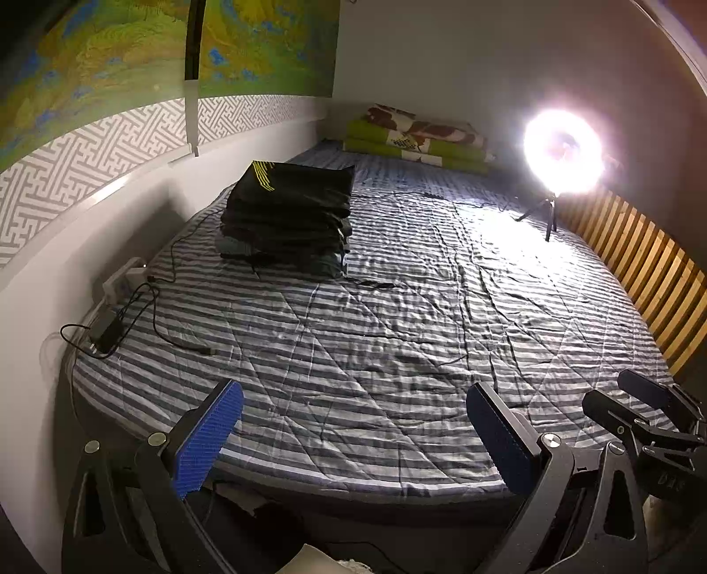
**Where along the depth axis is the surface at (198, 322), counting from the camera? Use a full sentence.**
The surface at (198, 322) appears at a camera distance of 40.9 cm.

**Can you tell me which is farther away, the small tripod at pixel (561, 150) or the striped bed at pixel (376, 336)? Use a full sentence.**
Comparing the small tripod at pixel (561, 150) with the striped bed at pixel (376, 336), the object at greater depth is the small tripod.

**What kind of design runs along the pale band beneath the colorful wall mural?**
It has a geometric, maze-like lattice pattern of interlocking lines.

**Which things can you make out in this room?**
Bed, dark folded stack, lit ring light, folded bedding, cables, wall mural, wooden slats, gripper jaws

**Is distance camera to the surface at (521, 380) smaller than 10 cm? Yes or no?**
No.

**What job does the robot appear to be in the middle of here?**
Possibly folding or stacking clothes

